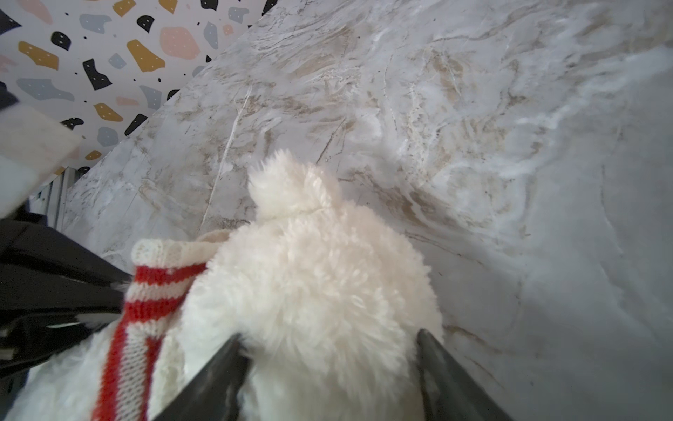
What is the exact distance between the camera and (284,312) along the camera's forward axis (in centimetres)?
8.2

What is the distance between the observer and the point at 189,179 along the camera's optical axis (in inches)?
11.98

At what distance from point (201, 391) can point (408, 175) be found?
0.589 feet

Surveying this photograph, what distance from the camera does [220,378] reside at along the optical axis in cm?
7.2

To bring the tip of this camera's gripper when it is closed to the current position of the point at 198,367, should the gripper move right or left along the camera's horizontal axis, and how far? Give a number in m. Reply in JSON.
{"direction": "left", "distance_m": 0.044}

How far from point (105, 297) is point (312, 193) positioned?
0.433 ft

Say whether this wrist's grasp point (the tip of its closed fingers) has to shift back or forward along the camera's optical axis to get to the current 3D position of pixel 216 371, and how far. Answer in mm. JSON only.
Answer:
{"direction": "back", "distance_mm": 22}

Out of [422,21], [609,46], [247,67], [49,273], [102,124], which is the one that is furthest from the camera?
[102,124]

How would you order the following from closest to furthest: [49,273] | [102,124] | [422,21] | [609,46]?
1. [49,273]
2. [609,46]
3. [422,21]
4. [102,124]

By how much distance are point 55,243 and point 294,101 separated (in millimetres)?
238

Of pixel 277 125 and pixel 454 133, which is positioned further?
pixel 277 125

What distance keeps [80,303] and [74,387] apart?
3.7 cm

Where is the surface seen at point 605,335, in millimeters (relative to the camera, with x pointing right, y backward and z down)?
(140, -121, 61)

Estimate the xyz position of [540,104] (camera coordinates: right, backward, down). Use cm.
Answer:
(16.1, -18.1, -7.4)

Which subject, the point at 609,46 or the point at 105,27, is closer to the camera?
the point at 609,46

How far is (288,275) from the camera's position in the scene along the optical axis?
0.288 ft

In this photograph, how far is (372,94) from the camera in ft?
0.816

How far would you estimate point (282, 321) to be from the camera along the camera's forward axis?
0.267 feet

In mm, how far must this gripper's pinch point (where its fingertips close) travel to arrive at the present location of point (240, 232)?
58

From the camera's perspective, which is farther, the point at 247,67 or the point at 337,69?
the point at 247,67

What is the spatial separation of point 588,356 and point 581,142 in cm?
12.5

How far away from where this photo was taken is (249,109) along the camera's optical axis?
31.9cm

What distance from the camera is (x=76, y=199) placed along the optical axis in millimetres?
397

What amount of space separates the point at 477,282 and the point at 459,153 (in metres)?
0.094

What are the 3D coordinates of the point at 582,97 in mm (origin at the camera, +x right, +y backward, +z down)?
(183, -173, -75)

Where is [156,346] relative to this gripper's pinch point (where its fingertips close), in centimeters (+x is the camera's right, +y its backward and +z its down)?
(-8.2, -1.9, 1.2)

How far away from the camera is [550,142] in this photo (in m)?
0.168
